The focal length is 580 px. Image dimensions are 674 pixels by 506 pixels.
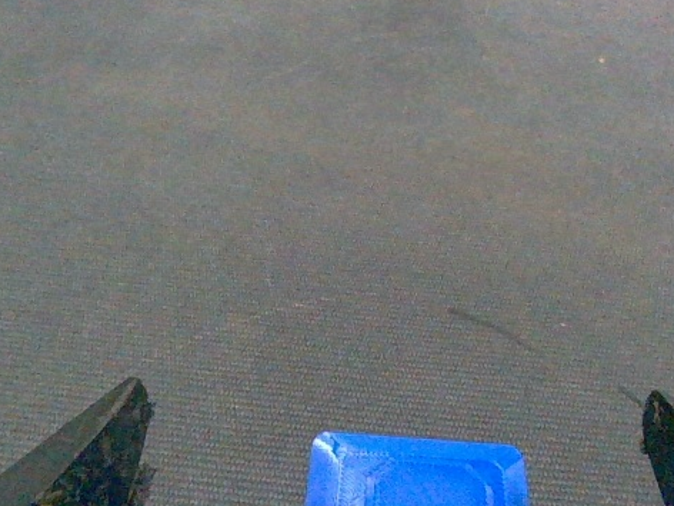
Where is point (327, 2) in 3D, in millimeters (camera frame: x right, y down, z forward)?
(-7, -187, 438)

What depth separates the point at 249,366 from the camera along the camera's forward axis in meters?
0.208

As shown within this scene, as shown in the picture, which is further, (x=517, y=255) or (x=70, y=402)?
(x=517, y=255)

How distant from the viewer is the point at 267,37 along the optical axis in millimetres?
394

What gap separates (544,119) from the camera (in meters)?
0.329

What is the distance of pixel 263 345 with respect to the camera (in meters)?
0.215

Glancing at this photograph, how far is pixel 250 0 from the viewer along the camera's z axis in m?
0.435

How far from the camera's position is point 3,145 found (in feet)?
0.981

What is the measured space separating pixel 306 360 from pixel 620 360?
0.386 feet

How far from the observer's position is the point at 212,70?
0.359 m

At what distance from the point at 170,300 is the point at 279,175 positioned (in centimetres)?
8.9

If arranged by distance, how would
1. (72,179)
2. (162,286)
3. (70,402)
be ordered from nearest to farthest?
(70,402)
(162,286)
(72,179)

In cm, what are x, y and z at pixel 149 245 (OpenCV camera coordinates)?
(-8.0, -0.3, 24.9)

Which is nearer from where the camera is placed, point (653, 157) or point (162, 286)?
point (162, 286)

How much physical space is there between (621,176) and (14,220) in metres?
0.291

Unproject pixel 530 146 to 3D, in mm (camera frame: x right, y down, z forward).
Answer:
(103, -57, 309)

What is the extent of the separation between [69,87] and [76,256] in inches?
5.64

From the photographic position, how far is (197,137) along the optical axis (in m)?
0.306

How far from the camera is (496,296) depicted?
0.233m

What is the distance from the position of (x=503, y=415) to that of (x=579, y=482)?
0.102 ft

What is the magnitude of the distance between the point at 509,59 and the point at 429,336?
0.241 metres

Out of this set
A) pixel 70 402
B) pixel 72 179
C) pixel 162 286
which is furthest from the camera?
pixel 72 179

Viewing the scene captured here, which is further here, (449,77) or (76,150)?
(449,77)
